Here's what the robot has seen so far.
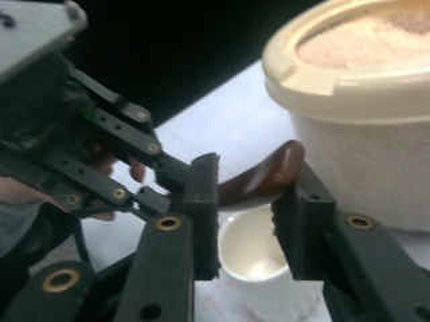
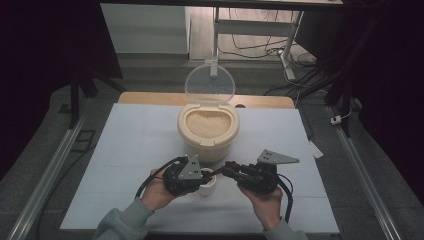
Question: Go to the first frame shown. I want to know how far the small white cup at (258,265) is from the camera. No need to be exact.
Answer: 0.25 meters.

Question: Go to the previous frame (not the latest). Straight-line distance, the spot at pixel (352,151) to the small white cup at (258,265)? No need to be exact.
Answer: 0.12 meters.

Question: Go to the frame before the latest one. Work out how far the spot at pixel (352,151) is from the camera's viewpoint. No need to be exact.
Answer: 0.19 meters.

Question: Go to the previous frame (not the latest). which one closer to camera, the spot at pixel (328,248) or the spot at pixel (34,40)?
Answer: The spot at pixel (328,248).

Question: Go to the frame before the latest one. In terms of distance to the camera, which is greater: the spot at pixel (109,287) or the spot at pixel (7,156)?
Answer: The spot at pixel (7,156).

